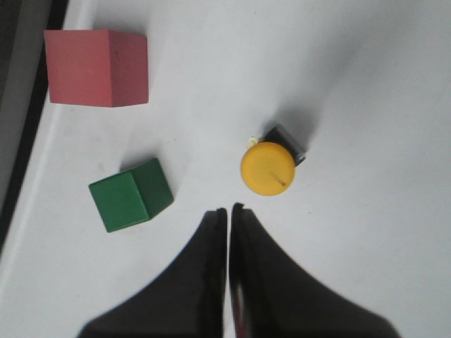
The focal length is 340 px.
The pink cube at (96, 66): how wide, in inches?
About 2.3 in, judging by the image.

